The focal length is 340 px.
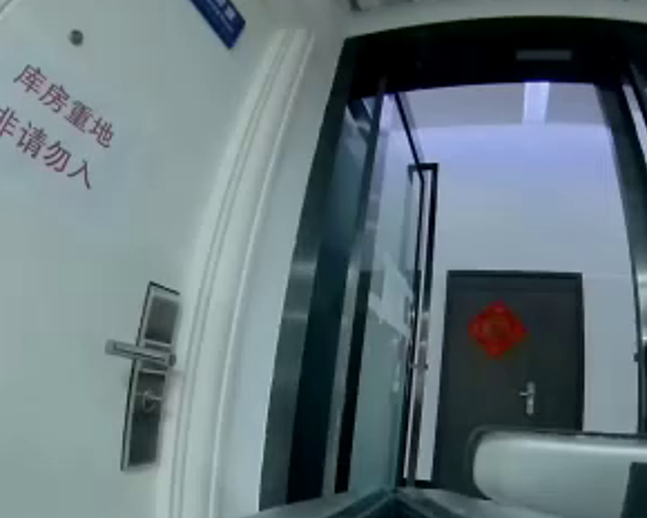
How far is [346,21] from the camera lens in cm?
157.9

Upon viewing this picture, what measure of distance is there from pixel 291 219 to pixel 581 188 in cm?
394.6

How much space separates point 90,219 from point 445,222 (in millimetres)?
3618

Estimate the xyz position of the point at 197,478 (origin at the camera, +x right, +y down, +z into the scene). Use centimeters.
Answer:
(-26.2, 41.3, 56.0)

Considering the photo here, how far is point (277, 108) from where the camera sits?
94.6 cm

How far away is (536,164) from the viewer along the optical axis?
3.57 m

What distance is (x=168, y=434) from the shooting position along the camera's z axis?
1.847 feet

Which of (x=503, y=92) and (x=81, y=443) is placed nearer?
(x=81, y=443)

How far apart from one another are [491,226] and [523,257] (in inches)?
19.53

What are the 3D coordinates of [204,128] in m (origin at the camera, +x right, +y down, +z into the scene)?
(-0.270, -0.297, 0.760)

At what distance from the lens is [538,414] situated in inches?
101.87

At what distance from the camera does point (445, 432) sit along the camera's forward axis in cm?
283.2

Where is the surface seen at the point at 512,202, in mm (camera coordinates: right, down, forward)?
(2118, -726, 3521)

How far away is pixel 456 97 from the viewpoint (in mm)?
3670

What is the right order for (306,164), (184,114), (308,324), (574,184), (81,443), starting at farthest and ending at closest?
(574,184)
(306,164)
(308,324)
(184,114)
(81,443)

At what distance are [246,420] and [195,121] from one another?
26.60 inches

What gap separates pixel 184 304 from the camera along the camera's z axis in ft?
2.18

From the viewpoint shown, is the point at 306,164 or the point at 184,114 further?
the point at 306,164

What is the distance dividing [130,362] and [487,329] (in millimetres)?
3281

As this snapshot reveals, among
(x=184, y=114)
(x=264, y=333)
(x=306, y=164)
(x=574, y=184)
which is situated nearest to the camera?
(x=184, y=114)

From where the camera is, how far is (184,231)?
69.3cm

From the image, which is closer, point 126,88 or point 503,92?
point 126,88

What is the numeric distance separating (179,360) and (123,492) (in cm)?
26.0
